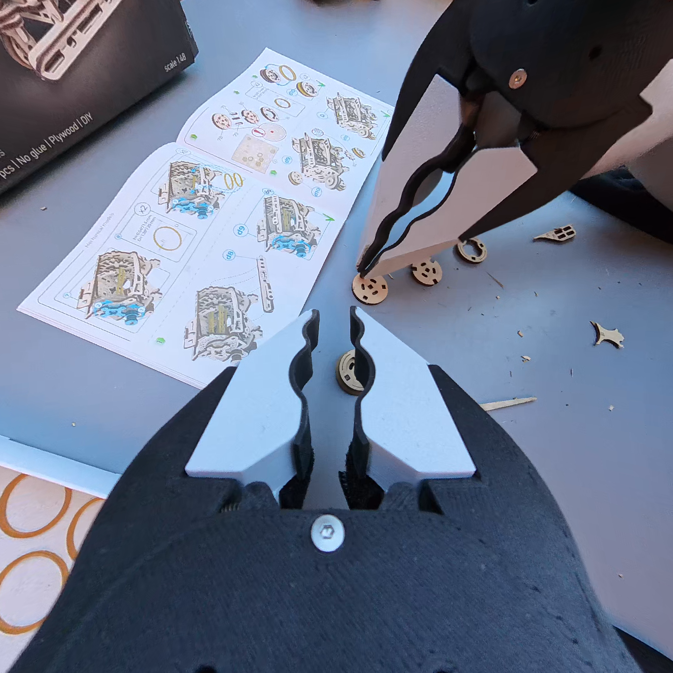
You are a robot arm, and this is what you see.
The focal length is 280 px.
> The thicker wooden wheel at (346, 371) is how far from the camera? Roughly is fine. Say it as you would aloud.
seventeen centimetres
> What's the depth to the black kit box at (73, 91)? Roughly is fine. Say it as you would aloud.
eighteen centimetres
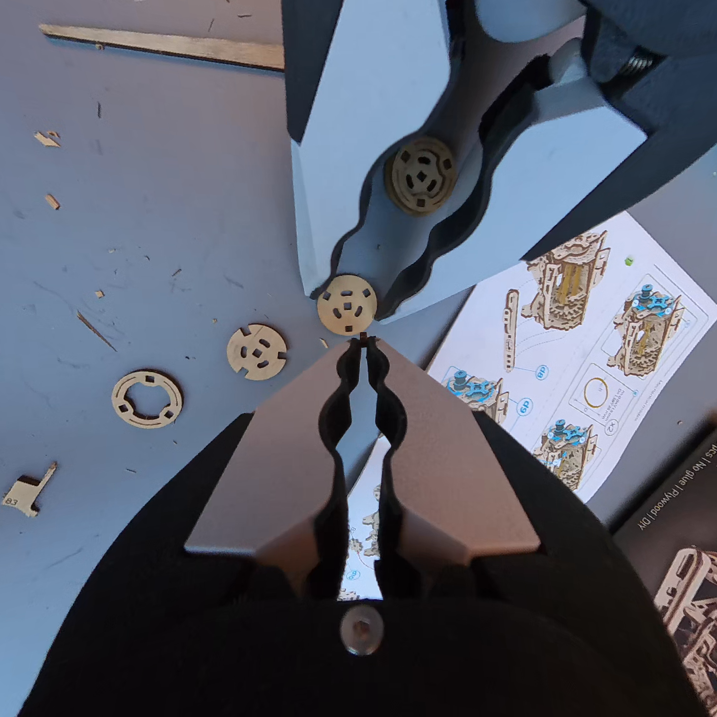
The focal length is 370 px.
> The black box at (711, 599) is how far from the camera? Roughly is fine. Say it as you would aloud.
eighteen centimetres
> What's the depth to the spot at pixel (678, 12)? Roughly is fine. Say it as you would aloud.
six centimetres
